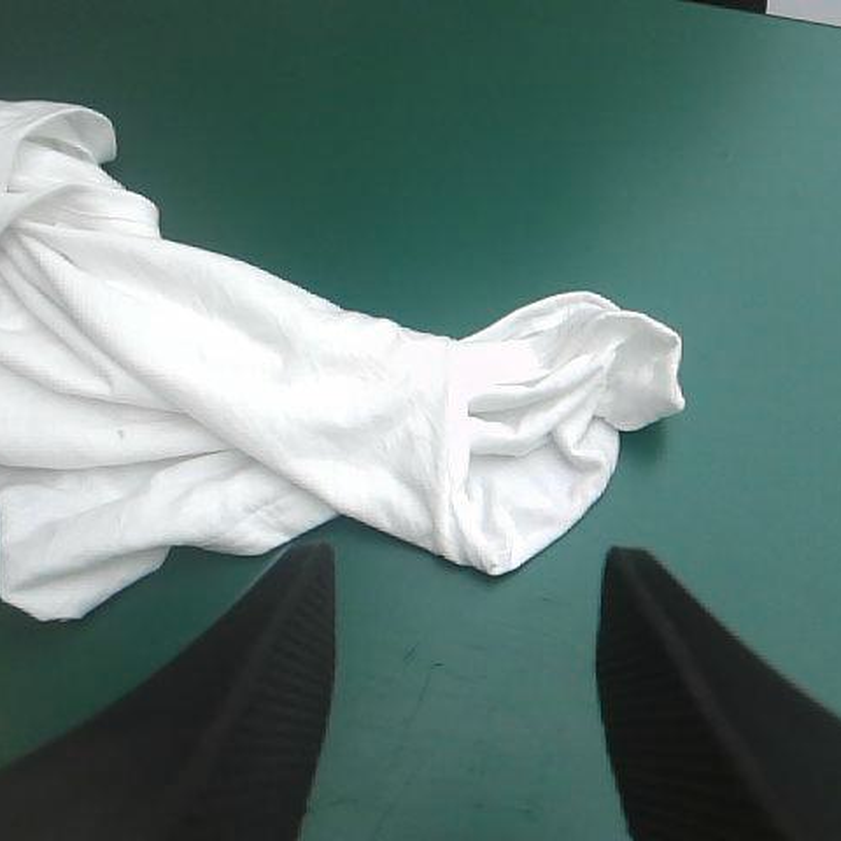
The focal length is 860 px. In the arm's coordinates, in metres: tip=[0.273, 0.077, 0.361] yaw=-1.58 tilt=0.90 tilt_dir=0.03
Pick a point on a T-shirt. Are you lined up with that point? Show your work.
T-shirt: at (198, 403)
Where the gripper would land if it went straight down: (482, 802)
Error right in the picture ~ -0.148 m
Error up in the picture ~ 0.185 m
Picture right, in the arm's axes = (cos(yaw), sin(yaw)) = (cos(-1.58), sin(-1.58)) = (-0.009, -1.000)
Picture up, in the arm's axes = (-sin(yaw), cos(yaw)) = (1.000, -0.009)
Move = error right * picture right + error up * picture up = -0.148 * (-0.009, -1.000) + 0.185 * (1.000, -0.009) = (0.186, 0.146) m
Target = tip + move = (0.273, 0.077) + (0.186, 0.146) = (0.459, 0.223) m
Length of the move = sqrt(0.186**2 + 0.146**2) = 0.236 m
Lined up (within 0.02 m)? 0.236 >= 0.02, so no
